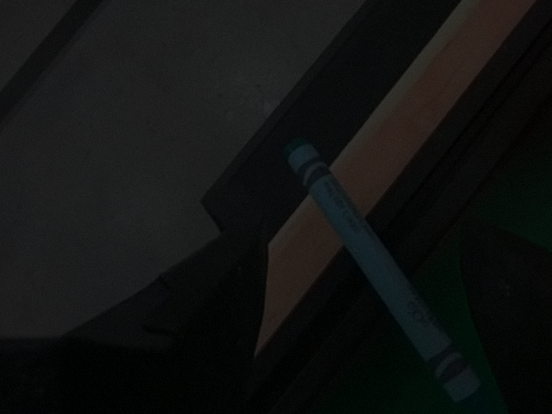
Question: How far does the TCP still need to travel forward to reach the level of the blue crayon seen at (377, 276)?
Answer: 15 mm

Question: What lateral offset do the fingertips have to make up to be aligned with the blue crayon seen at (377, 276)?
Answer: 5 mm to the right

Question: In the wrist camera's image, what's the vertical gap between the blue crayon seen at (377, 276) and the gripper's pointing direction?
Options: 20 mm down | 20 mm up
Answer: 20 mm down

